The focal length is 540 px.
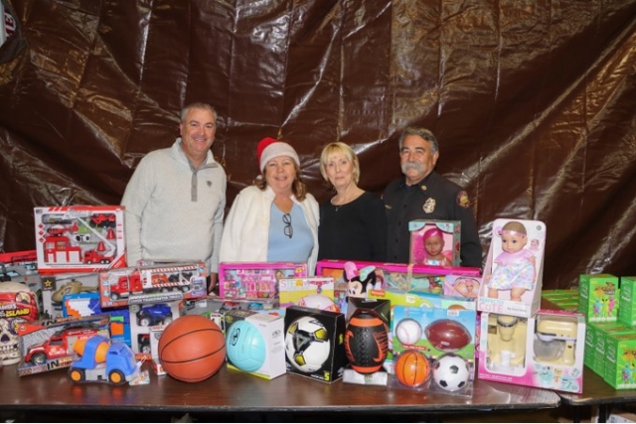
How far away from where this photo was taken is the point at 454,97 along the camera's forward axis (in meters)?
4.18

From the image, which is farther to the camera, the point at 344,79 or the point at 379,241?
the point at 344,79

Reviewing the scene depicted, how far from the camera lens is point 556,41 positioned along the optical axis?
4.18 meters

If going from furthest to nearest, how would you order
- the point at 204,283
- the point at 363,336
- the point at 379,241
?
the point at 379,241
the point at 204,283
the point at 363,336

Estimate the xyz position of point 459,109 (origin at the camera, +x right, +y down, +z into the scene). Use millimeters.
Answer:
(1105, -799, 4188)

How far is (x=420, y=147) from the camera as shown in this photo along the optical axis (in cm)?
351

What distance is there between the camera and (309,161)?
421 centimetres

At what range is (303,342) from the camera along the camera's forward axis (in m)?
2.47

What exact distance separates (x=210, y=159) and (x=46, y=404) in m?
1.95

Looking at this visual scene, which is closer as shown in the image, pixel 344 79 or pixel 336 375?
pixel 336 375

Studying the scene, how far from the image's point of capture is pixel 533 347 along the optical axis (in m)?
2.46

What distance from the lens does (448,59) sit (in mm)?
4180

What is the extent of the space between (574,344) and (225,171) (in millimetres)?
2760

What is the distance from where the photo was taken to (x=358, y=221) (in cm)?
349

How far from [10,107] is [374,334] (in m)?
3.45

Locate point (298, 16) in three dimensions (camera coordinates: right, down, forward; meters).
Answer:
(-0.15, -1.53, 4.19)

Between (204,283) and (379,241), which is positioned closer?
(204,283)

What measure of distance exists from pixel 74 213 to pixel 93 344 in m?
1.22

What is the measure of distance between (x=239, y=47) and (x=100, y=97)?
3.77ft

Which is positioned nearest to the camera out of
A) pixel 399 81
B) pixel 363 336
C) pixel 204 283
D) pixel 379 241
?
pixel 363 336

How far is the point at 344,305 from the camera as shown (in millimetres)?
2809

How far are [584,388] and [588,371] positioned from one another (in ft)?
0.71

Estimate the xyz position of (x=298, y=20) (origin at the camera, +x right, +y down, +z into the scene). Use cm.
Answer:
(-15, -150, 420)
